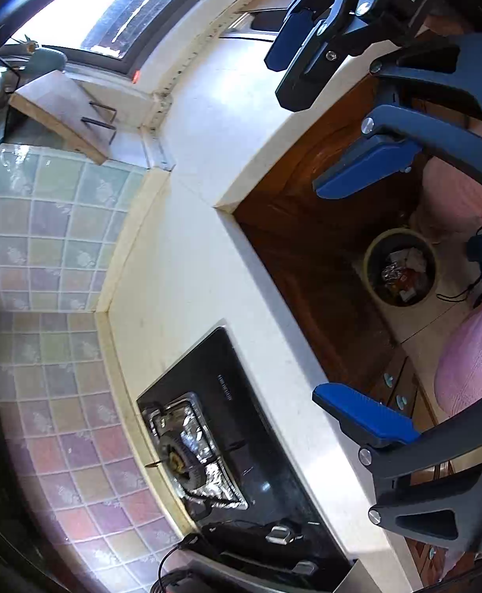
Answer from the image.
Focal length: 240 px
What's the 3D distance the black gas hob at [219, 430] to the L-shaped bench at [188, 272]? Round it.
roughly 0.25m
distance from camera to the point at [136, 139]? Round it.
Approximately 0.47m.
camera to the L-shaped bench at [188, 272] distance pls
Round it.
0.38m or so.
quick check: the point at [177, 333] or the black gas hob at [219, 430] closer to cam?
Going with the black gas hob at [219, 430].
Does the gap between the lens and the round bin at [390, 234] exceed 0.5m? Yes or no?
Yes.
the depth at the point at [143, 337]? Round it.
Roughly 0.50m from the viewpoint.
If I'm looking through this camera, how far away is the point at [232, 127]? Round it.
Roughly 0.31m from the viewpoint.
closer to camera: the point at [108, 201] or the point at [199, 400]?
Pretty sure it's the point at [199, 400].
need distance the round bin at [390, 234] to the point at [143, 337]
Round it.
approx 0.71m
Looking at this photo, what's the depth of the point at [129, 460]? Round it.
The point at [129, 460] sits about 0.49m away.
